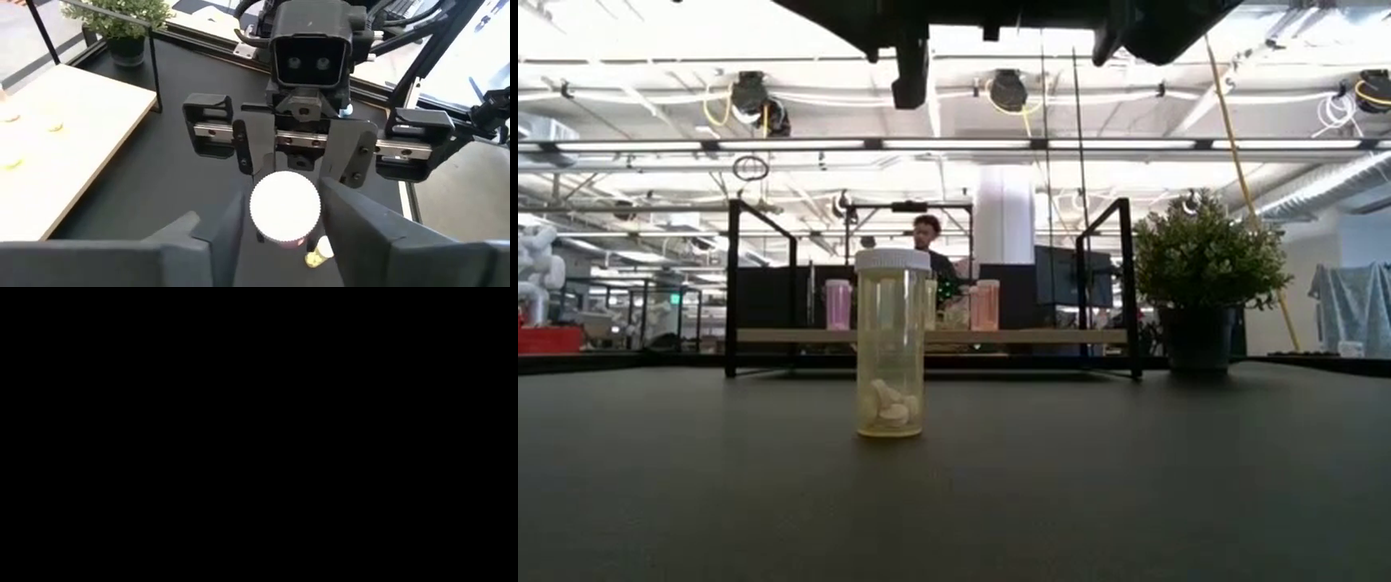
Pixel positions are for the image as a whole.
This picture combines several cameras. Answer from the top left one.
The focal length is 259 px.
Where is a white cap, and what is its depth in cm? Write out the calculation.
Pixel: (286, 206)
Edge pixels: (264, 236), (304, 177)
Apparent size = √((304 - 264)² + (236 - 177)²) = 71 px
True size ≈ 2.6 cm
Distance from the camera = focal length · true size / apparent size = 259 · 2.6 / 71 = 9.5 cm
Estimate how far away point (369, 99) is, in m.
0.682
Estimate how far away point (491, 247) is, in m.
0.035
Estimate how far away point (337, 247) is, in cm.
8.7
